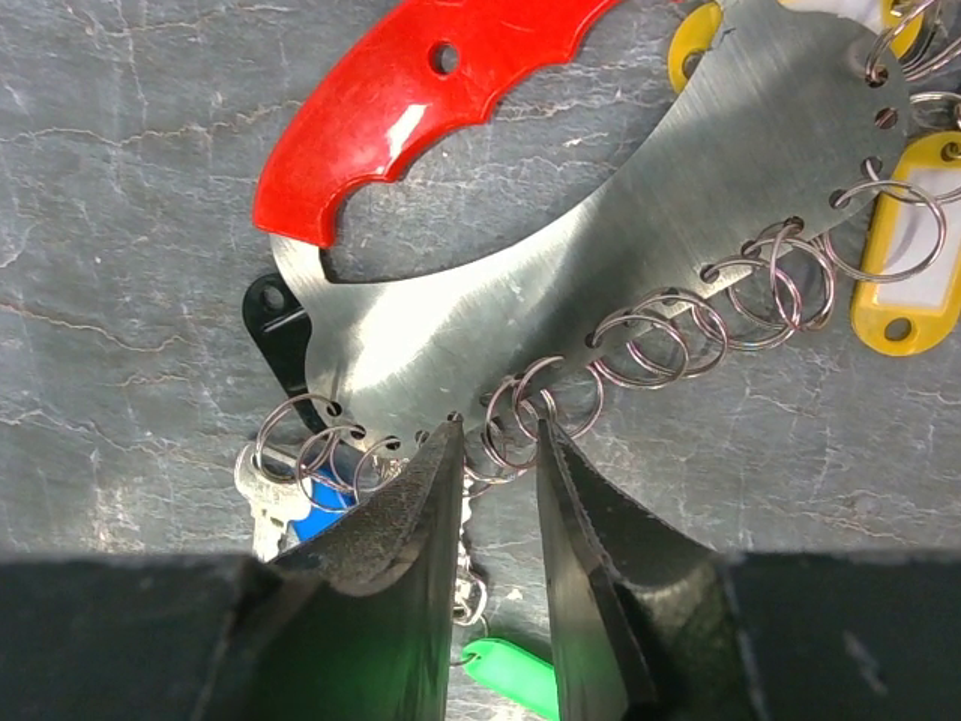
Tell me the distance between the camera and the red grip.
It's 14 centimetres away.
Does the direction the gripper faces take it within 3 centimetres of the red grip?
no
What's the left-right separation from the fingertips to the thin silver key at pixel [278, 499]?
It comes to 6 centimetres left.
